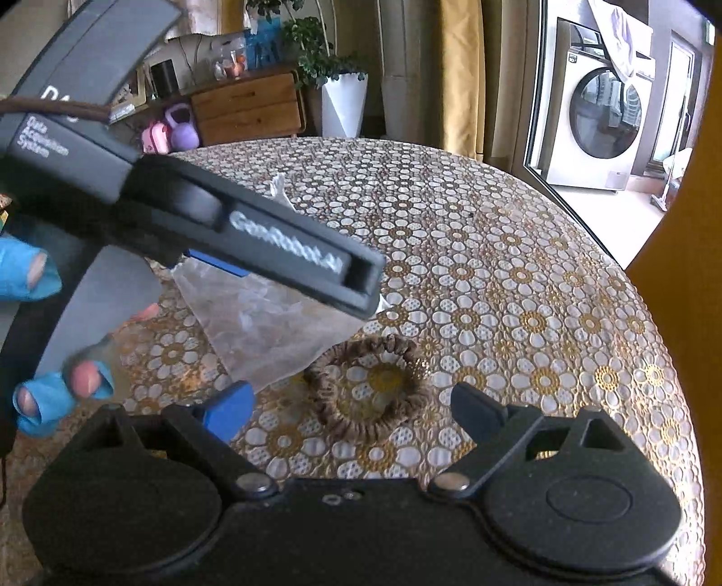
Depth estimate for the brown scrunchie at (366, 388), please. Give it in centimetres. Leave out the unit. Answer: 18.6
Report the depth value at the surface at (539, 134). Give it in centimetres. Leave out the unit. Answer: 113.8
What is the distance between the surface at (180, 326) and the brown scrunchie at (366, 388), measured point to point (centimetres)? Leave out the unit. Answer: 14.9
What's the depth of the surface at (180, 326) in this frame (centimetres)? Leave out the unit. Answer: 23.1
